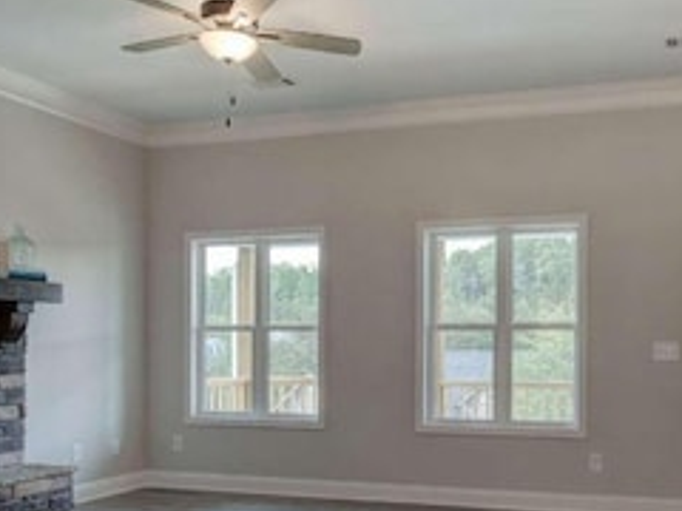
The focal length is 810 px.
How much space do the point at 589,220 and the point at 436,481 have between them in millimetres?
2261

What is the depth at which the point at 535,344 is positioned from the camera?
19.2 ft

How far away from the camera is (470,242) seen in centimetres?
619

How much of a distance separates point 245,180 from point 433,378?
228 cm

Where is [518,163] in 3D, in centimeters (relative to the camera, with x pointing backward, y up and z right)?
(-599, 67, 134)

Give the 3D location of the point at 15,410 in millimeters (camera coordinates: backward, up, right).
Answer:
(-6021, -1110, -2190)

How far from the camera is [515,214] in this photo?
5.95 metres

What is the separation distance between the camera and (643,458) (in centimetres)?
531

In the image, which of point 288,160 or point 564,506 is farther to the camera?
point 288,160

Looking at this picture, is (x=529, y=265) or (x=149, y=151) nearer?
(x=529, y=265)

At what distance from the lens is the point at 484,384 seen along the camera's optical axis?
599 centimetres

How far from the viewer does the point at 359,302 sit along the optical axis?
6.43 meters

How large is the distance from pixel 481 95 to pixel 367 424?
2.63 meters

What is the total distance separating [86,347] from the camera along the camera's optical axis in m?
6.69

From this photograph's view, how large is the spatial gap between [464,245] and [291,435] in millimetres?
2063

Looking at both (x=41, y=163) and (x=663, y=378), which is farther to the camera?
(x=41, y=163)

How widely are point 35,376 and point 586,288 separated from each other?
158 inches

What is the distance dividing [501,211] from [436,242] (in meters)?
0.58

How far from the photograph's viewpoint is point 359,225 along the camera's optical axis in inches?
256

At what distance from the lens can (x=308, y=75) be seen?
19.3 ft

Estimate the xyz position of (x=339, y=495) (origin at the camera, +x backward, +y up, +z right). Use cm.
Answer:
(-631, -190, 1)
